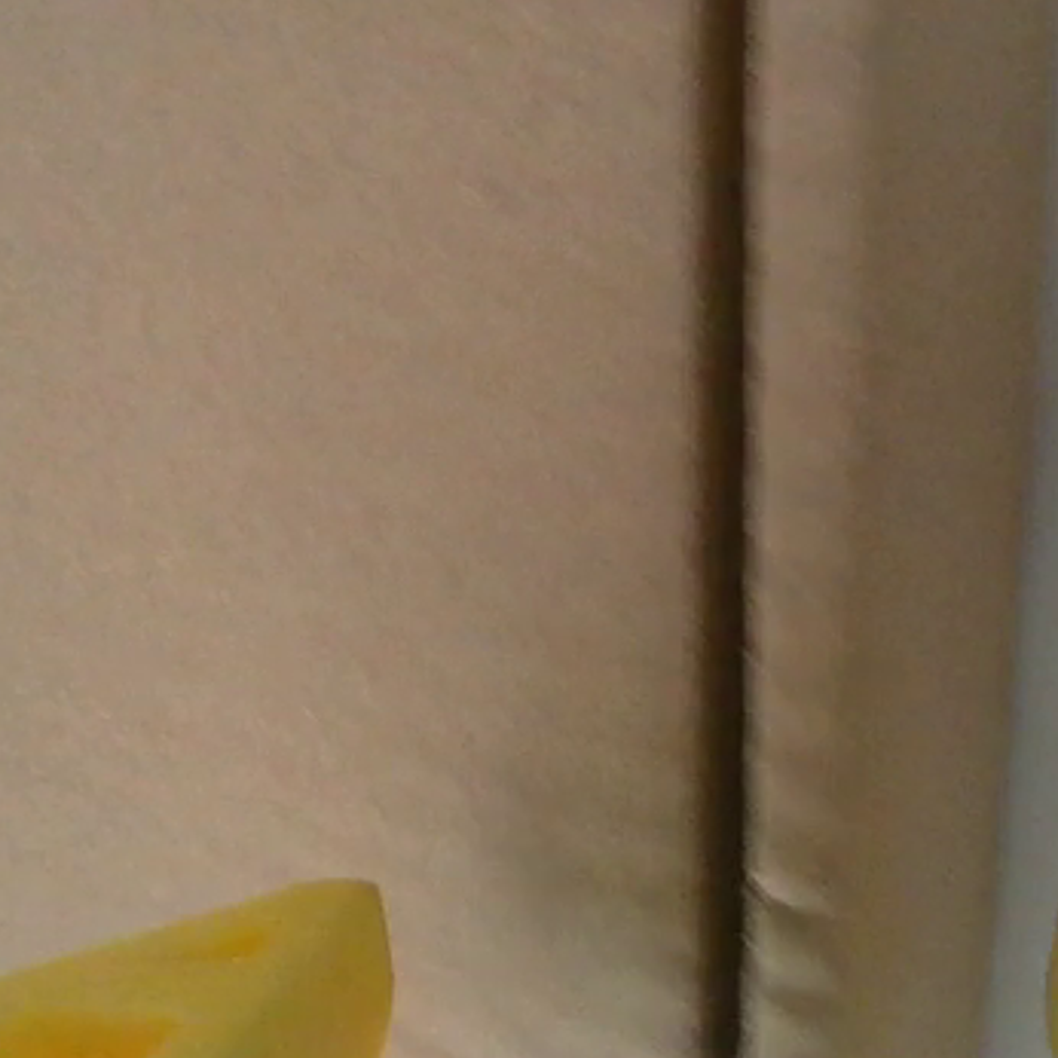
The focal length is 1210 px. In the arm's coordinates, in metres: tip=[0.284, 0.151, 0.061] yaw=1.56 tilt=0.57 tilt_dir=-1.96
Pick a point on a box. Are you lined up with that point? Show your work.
Box: pixel (282, 389)
Where the gripper would land: (786, 873)
Error right in the image ≈ -0.060 m
Error up in the image ≈ 0.036 m
Image right, in the arm's axes = (cos(yaw), sin(yaw)) = (cos(1.56), sin(1.56)) = (0.011, 1.000)
Image up, in the arm's axes = (-sin(yaw), cos(yaw)) = (-1.000, 0.011)
Move = error right × image right + error up × image up = -0.060 × (0.011, 1.000) + 0.036 × (-1.000, 0.011) = (-0.037, -0.060) m
Target = tip + move = (0.284, 0.151) + (-0.037, -0.060) = (0.247, 0.091) m
Length of the move = √((-0.037)² + (-0.060)²) = 0.070 m
Lined up (within 0.02 m)? 0.070 ≥ 0.02, so no
